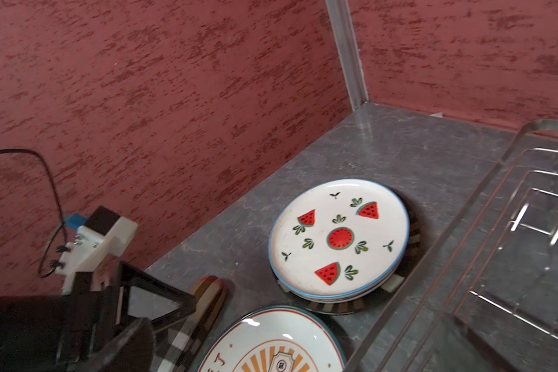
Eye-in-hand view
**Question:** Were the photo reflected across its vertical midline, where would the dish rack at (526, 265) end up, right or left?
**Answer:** Left

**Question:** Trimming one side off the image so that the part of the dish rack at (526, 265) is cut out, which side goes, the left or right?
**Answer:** Right

